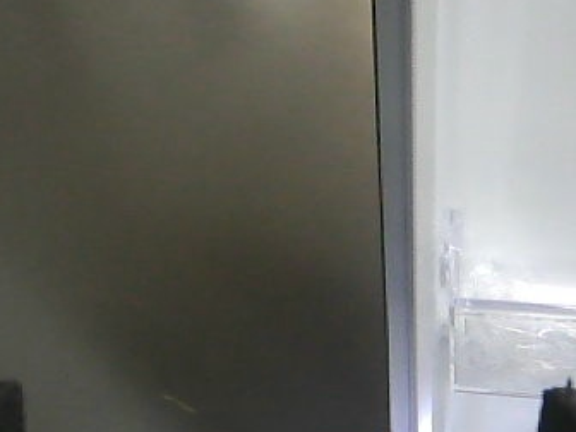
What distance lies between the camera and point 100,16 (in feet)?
8.452

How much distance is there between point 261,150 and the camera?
6.303 ft

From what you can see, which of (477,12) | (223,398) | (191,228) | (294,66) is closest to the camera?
(477,12)

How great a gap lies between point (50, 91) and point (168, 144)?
1.545 ft

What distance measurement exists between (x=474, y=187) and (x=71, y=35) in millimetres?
2189

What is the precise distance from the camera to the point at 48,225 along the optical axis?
181.4 cm

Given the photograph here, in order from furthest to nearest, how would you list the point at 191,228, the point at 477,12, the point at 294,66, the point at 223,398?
1. the point at 294,66
2. the point at 191,228
3. the point at 223,398
4. the point at 477,12

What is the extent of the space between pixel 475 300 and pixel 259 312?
1061mm

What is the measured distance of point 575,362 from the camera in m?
0.494

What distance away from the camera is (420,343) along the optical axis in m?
0.564

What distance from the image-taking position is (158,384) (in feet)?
4.688

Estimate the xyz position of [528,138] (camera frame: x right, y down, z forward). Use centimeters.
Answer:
(13.7, -4.4, 48.5)

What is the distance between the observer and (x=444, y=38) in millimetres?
438

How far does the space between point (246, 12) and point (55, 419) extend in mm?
1431

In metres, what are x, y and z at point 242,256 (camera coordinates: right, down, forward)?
(-0.089, 0.080, 1.652)

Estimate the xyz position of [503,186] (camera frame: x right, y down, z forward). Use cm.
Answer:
(12.9, -1.8, 51.0)

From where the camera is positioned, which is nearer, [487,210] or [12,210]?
[487,210]

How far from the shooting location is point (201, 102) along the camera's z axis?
2.120 m

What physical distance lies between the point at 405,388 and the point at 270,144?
1400 millimetres

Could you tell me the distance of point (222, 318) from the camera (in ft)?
5.016

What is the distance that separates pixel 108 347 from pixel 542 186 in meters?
1.142

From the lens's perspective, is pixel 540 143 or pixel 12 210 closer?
pixel 540 143

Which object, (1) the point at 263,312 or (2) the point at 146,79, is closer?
(1) the point at 263,312
